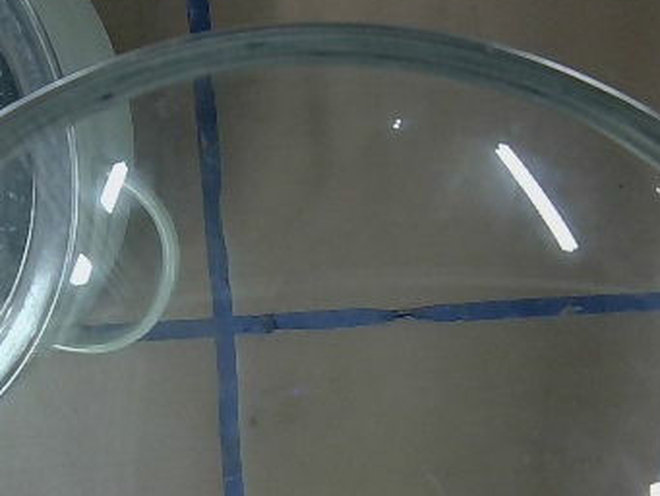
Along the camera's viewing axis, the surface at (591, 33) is 0.441 m out.
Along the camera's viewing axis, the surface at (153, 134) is 0.433 m out.
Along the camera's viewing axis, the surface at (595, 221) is 0.452 m out.
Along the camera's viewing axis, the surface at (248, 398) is 0.461 m out.
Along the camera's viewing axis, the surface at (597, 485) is 0.484 m out.
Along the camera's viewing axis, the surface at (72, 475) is 0.462 m out.
